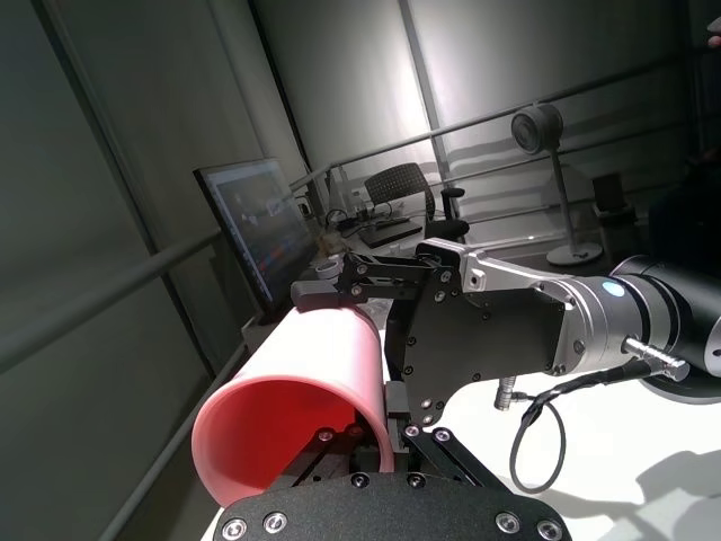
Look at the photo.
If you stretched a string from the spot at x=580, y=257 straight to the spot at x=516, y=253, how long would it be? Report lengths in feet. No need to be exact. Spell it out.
Two feet.
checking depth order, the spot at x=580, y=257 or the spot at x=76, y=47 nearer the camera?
The spot at x=76, y=47.
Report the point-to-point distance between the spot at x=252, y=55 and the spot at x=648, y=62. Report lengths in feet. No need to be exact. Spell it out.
Nine feet.
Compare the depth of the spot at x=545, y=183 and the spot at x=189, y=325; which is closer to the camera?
The spot at x=189, y=325.
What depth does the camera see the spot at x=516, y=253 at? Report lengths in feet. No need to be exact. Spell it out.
Twelve feet.
